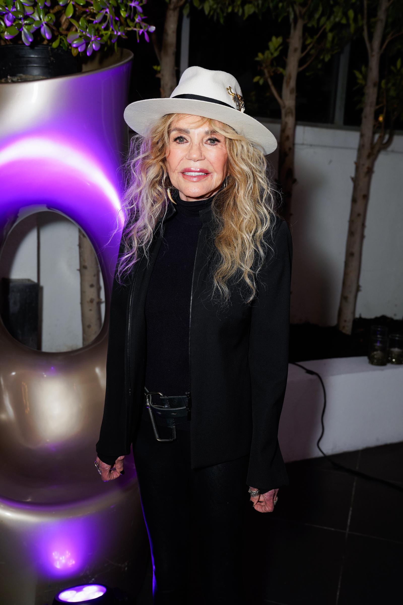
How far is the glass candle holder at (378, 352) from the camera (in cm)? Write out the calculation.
Edges: (377, 336), (377, 366)
Physical span ≈ 17.1 cm
Span in pixels = 366 − 336 = 30 px
Focal length ≈ 520 px
Depth = focal length × physical span ÷ span in pixels = 520 × 17.1 ÷ 30 = 296.4 cm
